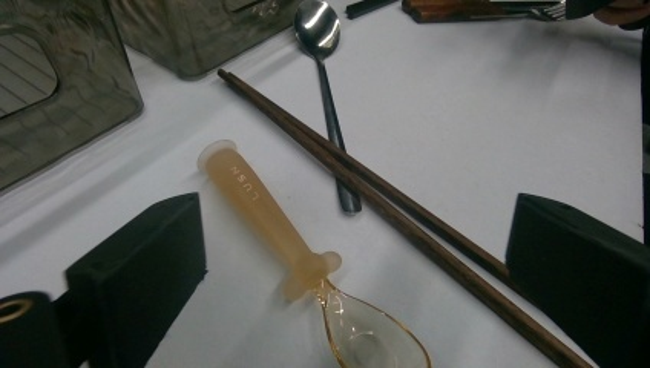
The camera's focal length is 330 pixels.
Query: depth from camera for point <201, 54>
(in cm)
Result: About 20.2 cm.
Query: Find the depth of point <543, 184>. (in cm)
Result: Point <543, 184> sits about 19.7 cm away.
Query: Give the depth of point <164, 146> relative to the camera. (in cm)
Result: Estimated at 17.6 cm.
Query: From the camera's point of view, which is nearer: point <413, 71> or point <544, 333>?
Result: Point <544, 333>, it seems.
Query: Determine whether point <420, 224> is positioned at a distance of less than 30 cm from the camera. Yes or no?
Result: yes
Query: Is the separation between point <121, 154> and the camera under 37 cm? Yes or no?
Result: yes
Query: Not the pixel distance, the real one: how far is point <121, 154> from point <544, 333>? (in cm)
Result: Around 21.2 cm.
